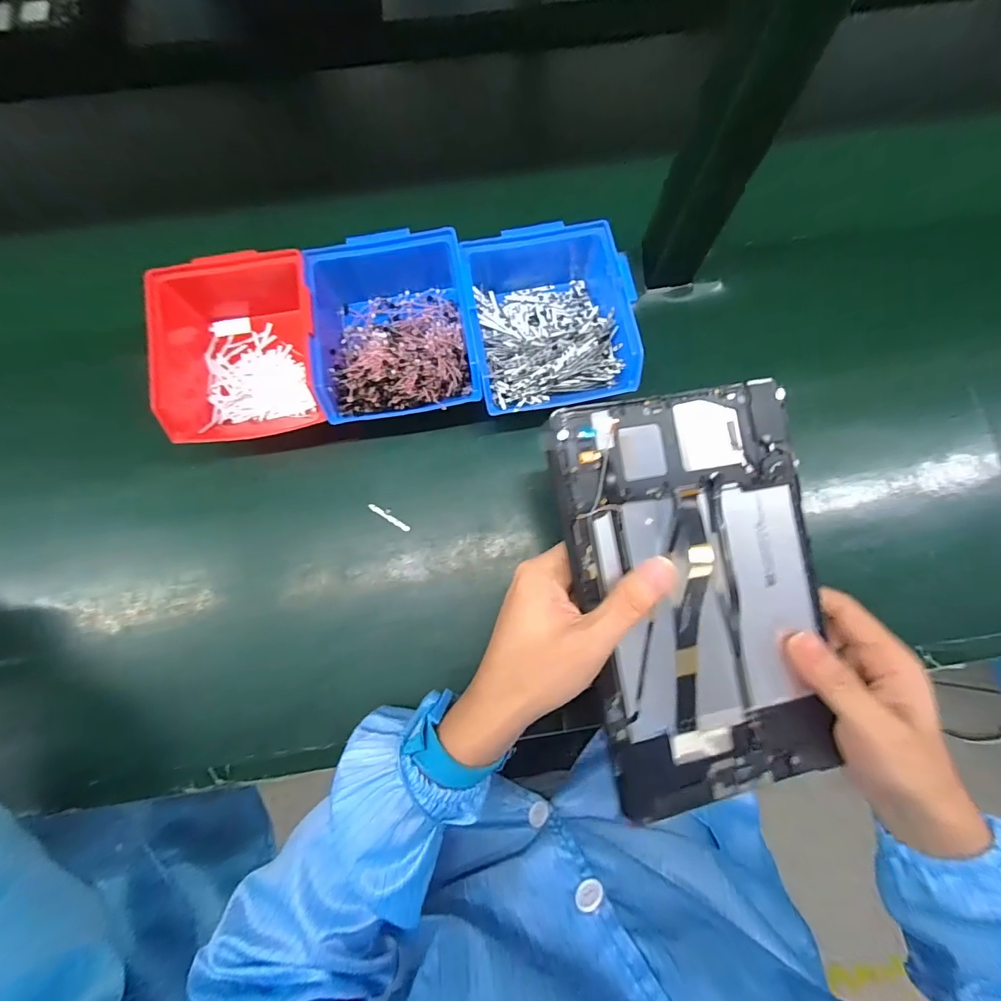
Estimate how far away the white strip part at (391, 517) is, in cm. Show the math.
Endpoints: (369, 503), (410, 530)
True size ≈ 4.0 cm
Size in pixels = √((410 − 369)² + (530 − 503)²) = 49 px
Focal length ≈ 450 px
Distance from the camera = focal length × true size ÷ size in pixels = 450 × 4.0 ÷ 49 = 36.7 cm
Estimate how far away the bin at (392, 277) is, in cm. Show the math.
Endpoints: (373, 234), (402, 416)
True size ≈ 14.9 cm
Size in pixels = √((402 − 373)² + (416 − 234)²) = 184 px
Distance from the camera = focal length × true size ÷ size in pixels = 450 × 14.9 ÷ 184 = 36.4 cm
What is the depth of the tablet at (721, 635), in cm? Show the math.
Endpoints: (662, 397), (726, 798)
True size ≈ 24.4 cm
Size in pixels = √((726 − 662)² + (798 − 397)²) = 406 px
Distance from the camera = focal length × true size ÷ size in pixels = 450 × 24.4 ÷ 406 = 27.0 cm
